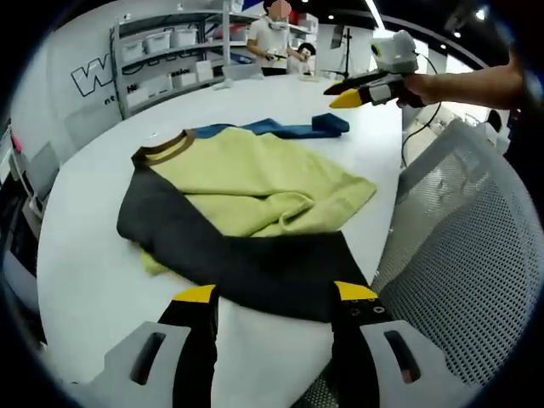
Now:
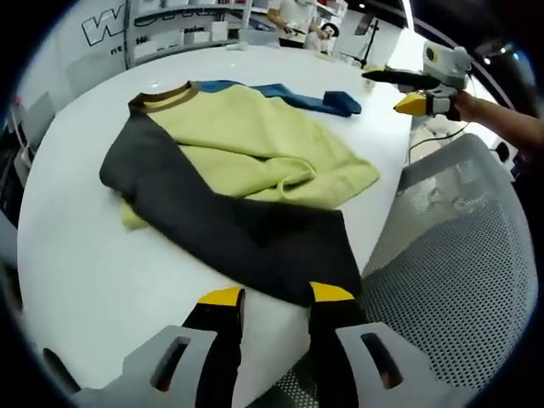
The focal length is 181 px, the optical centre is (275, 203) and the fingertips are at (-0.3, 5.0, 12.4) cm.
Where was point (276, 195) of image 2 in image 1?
[279, 229]
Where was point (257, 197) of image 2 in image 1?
[263, 234]
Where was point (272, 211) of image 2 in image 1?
[276, 242]
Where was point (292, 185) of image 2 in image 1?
[292, 218]
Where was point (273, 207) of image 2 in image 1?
[277, 240]
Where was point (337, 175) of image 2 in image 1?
[334, 199]
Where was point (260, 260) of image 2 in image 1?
[273, 289]
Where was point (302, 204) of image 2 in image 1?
[303, 233]
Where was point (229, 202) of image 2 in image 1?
[238, 241]
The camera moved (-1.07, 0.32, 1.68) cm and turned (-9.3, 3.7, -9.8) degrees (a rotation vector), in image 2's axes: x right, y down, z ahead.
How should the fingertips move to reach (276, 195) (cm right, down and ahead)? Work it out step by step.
Same point in image 1: (279, 229)
Lens distortion: small
Corrected for the turn = (279, 229) rotated by (9.3, -3.7, 9.8) degrees = (265, 199)
Parallax in x = 265 − 276 = -11 px
Pixels from centre = 265 − 275 = -10 px
Depth = (focal length × move right − pixels from centre × move ahead) ÷ parallax = (181 × (-1.07) − (-10) × 1.68) ÷ (-11) = (-193.67 − (-16.8)) ÷ (-11) = -176.87 ÷ (-11) = 16.1 cm
Right of the camera = (x − centre x) × depth ÷ focal length = (276 − 275) × 16.1 ÷ 181 = 0.1 cm
Down from the camera = (y − centre y) × depth ÷ focal length = (195 − 203) × 16.1 ÷ 181 = -0.7 cm
From the fingertips = (right, down, depth) − fingertips = (0.1, -0.7, 16.1) − (-0.3, 5.0, 12.4) = (0.4, -5.7, 3.7) cm
Between the fingers? no
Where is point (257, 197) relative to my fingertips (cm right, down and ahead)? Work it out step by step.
Same point in image 1: (263, 234)
Lens distortion: small
Corrected for the turn = (263, 234) rotated by (9.3, -3.7, 9.8) degrees = (249, 201)
Parallax in x = 249 − 257 = -8 px, too small to triangulate
Depth by eye ≈ 15.9 cm
Right of the camera = (x − centre x) × depth ÷ focal length = (257 − 275) × 15.9 ÷ 181 = -1.6 cm
Down from the camera = (y − centre y) × depth ÷ focal length = (197 − 203) × 15.9 ÷ 181 = -0.5 cm
From the fingertips = (right, down, depth) − fingertips = (-1.6, -0.5, 15.9) − (-0.3, 5.0, 12.4) = (-1.3, -5.5, 3.5) cm
Between the fingers? no
